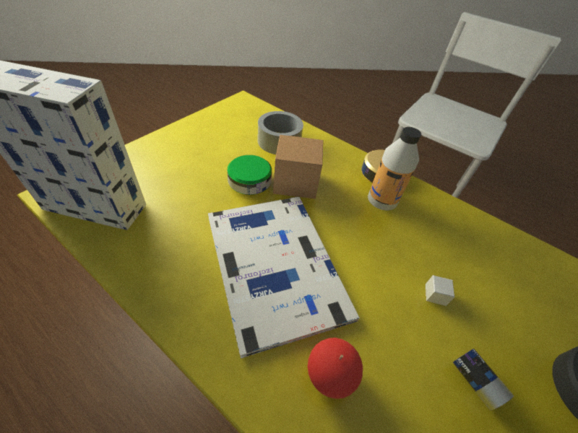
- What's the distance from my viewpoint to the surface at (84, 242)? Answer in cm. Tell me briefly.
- Roughly 49.7 cm from the viewpoint.
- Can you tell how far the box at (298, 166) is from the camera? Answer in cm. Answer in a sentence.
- The camera is 55.0 cm from the box at (298, 166).
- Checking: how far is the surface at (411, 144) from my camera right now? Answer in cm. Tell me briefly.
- Approximately 50.9 cm.
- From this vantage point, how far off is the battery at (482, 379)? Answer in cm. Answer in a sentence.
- It's roughly 38.0 cm from the lens.
